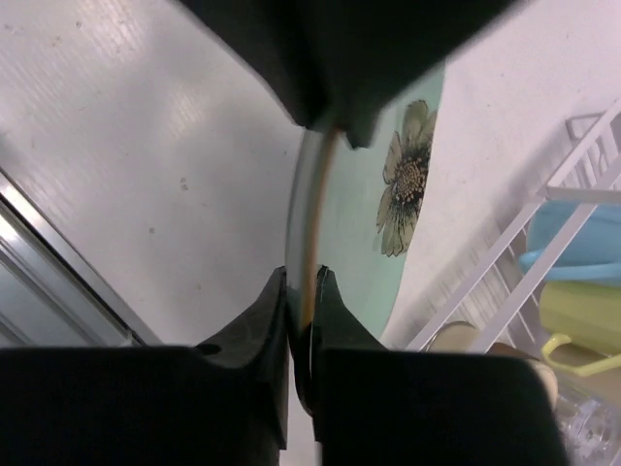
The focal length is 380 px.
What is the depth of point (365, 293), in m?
0.242
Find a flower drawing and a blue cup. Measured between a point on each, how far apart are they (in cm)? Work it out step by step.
Flower drawing: pixel (406, 167), depth ≈ 24.1 cm
Blue cup: pixel (592, 257), depth ≈ 33.6 cm
Difference in the image plane ≈ 19.9 cm
Depth difference = 33.6 - 24.1 = 9.5 cm
Straight-line distance = √(difference in the image plane² + depth difference²) = √(19.9² + 9.5²) = 22.1 cm
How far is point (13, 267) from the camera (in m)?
0.238
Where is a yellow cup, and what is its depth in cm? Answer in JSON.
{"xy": [580, 313], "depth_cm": 37.7}
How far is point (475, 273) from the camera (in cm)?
35.5
